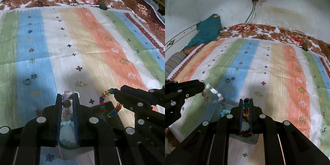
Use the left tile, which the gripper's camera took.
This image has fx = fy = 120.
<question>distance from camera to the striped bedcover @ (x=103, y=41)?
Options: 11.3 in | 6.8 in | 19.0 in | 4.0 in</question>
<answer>19.0 in</answer>
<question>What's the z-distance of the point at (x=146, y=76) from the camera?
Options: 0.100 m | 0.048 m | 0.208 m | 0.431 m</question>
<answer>0.431 m</answer>
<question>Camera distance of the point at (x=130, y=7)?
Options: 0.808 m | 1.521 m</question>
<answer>0.808 m</answer>
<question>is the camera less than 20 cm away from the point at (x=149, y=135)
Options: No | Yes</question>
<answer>Yes</answer>
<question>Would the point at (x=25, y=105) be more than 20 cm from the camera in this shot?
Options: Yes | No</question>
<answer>Yes</answer>
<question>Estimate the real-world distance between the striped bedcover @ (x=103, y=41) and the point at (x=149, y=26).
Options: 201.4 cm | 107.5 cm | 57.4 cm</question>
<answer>57.4 cm</answer>
